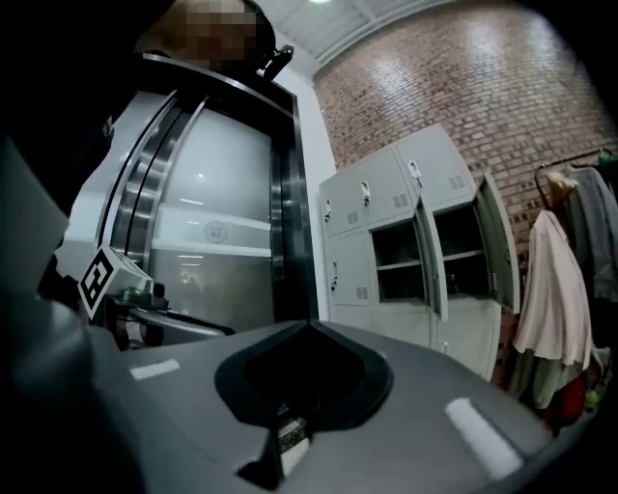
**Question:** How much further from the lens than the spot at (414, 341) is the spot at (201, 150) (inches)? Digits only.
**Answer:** 7.5

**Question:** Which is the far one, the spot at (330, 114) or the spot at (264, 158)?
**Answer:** spot at (330, 114)

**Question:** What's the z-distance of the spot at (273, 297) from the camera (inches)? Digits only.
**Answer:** 35.3

